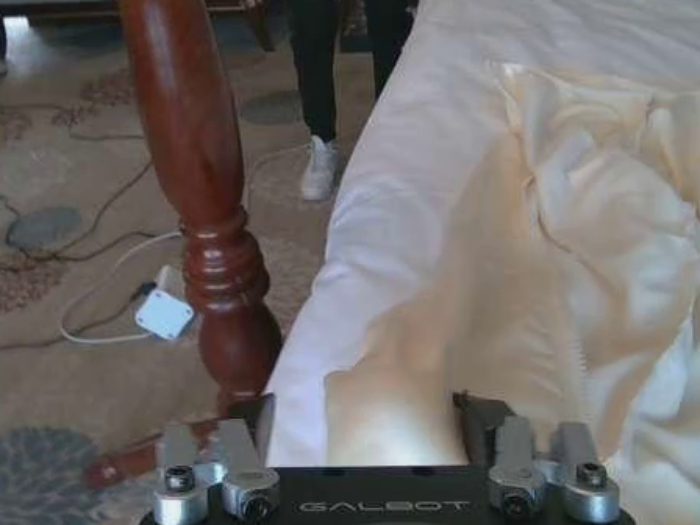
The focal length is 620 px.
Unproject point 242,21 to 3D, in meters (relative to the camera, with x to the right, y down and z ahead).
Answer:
(-0.618, -1.391, 3.543)

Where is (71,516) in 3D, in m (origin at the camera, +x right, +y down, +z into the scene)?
(-0.463, 0.422, 0.995)

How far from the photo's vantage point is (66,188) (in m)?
1.986

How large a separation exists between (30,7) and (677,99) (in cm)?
347.7

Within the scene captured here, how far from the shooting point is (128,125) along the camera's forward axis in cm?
239.7

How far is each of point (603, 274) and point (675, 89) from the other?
39.8cm

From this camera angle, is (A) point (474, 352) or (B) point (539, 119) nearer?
(A) point (474, 352)

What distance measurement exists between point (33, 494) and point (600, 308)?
1024 millimetres

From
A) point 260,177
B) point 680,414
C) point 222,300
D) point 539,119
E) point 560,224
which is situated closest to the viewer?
point 680,414

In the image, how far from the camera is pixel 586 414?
13.01 inches

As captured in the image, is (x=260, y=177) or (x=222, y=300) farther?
(x=260, y=177)

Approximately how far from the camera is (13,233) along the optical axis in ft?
5.799

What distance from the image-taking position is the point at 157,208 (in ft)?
6.026

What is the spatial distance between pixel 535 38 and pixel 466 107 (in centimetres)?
27.2

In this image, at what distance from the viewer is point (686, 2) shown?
3.207 ft

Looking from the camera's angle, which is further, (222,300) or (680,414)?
(222,300)

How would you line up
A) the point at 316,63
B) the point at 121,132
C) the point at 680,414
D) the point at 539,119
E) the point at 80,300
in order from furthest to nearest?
the point at 121,132 > the point at 316,63 > the point at 80,300 > the point at 539,119 > the point at 680,414

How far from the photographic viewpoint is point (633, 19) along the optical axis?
90.3 centimetres

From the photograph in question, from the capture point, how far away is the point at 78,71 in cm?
305.5

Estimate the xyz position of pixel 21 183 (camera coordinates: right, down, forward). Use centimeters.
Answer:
(-111.0, -26.6, 203.9)

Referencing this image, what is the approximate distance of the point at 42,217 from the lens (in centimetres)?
183.6

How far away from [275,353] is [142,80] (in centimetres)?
38.4

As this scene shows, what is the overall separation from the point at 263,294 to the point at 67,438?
0.641 m
